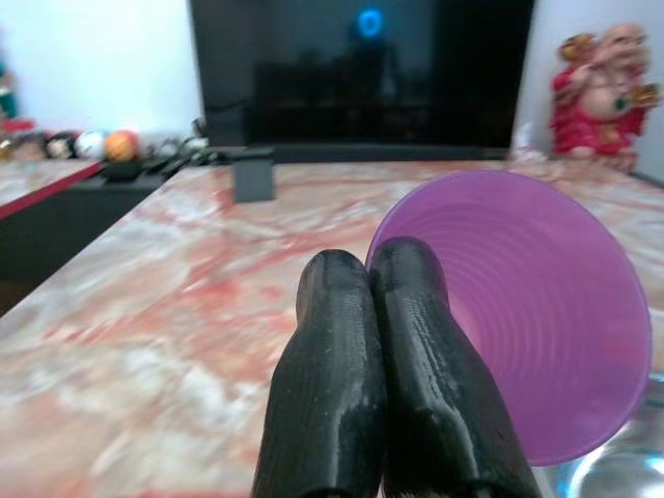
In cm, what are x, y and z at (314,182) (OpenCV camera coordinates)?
(-3.7, -12.0, 78.7)

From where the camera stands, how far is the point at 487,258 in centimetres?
14.6

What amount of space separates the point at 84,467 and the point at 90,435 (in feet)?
0.081

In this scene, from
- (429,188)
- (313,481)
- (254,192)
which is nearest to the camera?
(313,481)

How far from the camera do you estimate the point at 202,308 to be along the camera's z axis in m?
0.406

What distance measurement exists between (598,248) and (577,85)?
1.487m

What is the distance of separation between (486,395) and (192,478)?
0.238 m

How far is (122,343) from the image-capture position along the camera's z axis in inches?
14.19

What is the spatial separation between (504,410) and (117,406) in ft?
1.000

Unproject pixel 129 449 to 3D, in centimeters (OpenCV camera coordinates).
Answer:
(-12.9, 12.7, 26.4)

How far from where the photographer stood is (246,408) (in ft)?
0.954

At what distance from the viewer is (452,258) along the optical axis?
14.9 cm

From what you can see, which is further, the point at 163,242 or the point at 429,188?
the point at 163,242

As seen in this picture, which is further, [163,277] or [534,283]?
[163,277]

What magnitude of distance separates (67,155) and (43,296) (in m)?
1.415

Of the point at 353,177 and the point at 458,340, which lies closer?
the point at 458,340

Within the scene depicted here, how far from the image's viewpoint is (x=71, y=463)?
0.257m

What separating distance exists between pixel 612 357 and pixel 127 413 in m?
0.293

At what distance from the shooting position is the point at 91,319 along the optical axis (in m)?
0.395

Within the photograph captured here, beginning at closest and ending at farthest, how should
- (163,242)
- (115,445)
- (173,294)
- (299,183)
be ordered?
(115,445) → (173,294) → (163,242) → (299,183)

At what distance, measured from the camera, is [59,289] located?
1.465 ft

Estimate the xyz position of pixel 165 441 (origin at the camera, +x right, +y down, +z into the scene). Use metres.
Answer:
(-0.108, 0.124, 0.268)

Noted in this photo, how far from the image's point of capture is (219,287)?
0.441 m
